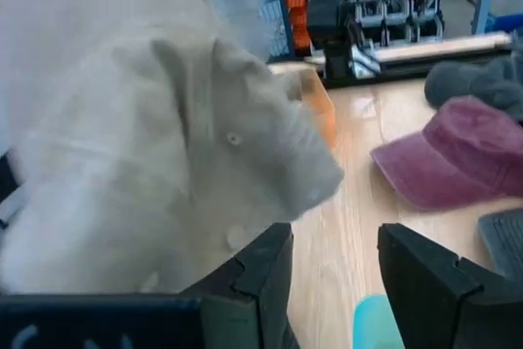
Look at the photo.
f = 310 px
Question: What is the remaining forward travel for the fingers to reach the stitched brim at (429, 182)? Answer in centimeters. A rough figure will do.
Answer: 24 cm.

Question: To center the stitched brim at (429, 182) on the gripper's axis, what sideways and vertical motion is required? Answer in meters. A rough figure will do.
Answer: 0.13 m to the right, 0.08 m down.

